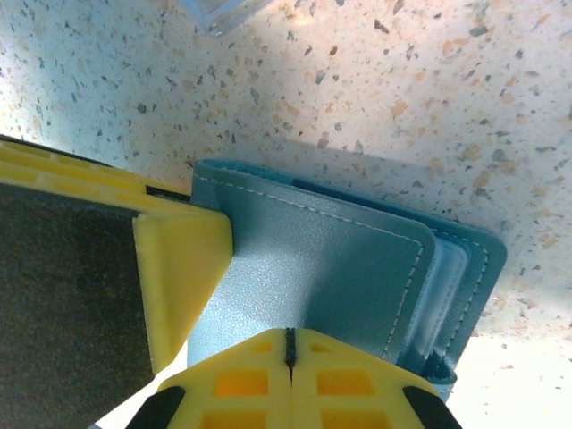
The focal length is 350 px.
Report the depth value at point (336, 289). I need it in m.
0.088 m

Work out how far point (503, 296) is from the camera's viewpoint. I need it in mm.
92 mm

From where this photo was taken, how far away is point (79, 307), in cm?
6.1 cm

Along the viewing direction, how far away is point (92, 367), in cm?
6.5 cm

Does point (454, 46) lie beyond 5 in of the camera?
no

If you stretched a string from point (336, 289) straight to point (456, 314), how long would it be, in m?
0.030 m

